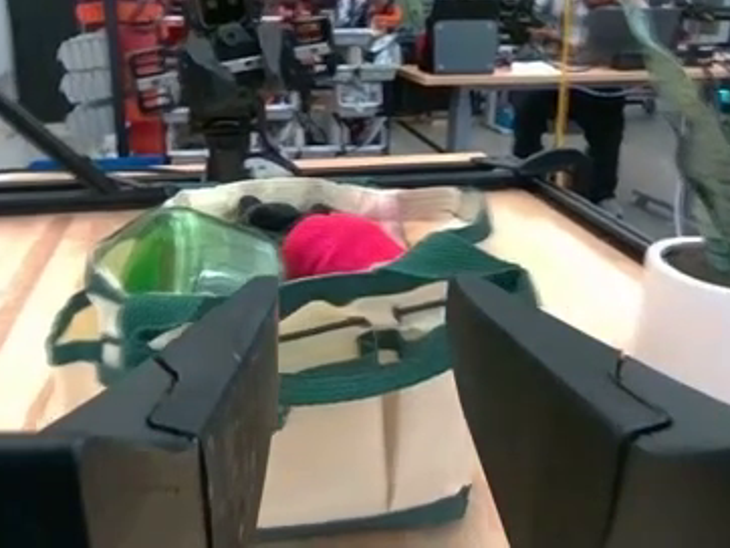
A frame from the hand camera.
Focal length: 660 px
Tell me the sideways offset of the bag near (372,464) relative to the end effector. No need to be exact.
right: 2 centimeters

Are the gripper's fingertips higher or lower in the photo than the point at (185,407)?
higher

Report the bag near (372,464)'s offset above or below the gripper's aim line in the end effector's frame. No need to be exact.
down: 15 centimeters

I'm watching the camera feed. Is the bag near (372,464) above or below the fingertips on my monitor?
below

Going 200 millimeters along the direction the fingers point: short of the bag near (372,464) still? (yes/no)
no

